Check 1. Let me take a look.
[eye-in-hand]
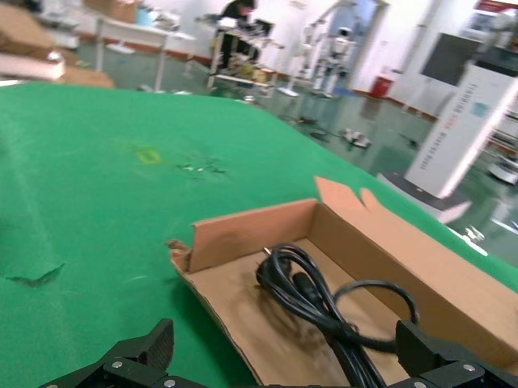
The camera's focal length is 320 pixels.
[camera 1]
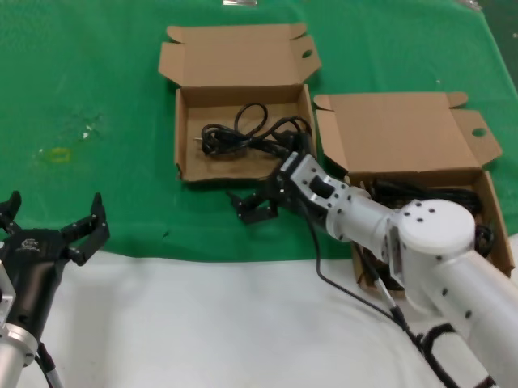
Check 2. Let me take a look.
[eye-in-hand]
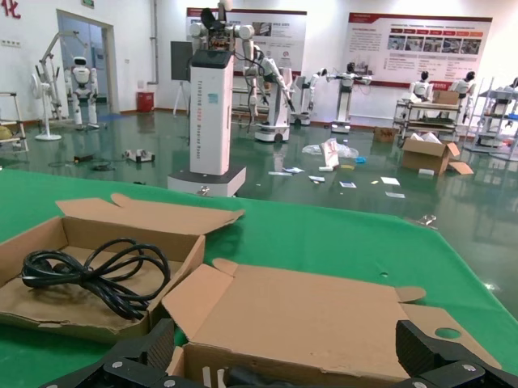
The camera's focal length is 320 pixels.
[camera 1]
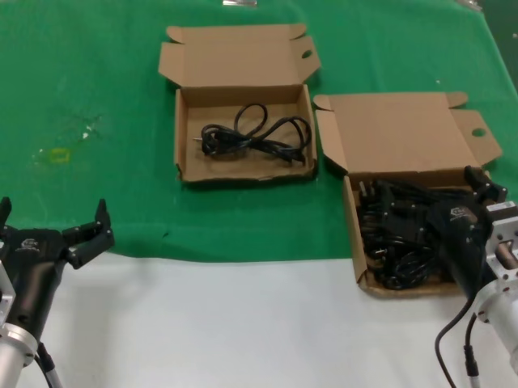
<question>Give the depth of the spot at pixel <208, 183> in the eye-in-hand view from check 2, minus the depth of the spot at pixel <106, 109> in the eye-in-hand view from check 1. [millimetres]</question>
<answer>1895 mm.</answer>
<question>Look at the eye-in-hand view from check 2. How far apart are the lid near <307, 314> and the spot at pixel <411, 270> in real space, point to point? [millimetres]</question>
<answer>253 mm.</answer>
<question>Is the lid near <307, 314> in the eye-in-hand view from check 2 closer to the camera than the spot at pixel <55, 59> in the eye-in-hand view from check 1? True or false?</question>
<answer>True.</answer>
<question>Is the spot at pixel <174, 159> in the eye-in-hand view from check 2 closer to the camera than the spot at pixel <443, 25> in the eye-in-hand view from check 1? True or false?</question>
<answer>True.</answer>
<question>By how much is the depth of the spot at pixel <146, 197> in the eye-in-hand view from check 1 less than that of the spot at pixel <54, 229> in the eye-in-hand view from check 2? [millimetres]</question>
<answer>118 mm.</answer>
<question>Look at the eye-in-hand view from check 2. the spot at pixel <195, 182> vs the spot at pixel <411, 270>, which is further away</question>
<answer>The spot at pixel <195, 182>.</answer>
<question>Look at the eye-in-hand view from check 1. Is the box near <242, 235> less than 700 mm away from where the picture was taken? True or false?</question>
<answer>True.</answer>
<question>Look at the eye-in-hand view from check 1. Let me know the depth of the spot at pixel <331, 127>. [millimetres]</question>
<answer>4299 mm.</answer>
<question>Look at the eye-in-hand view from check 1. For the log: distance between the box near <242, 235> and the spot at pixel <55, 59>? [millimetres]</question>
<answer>1742 mm.</answer>
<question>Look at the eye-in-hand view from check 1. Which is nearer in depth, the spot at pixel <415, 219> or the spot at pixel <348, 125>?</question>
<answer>The spot at pixel <415, 219>.</answer>
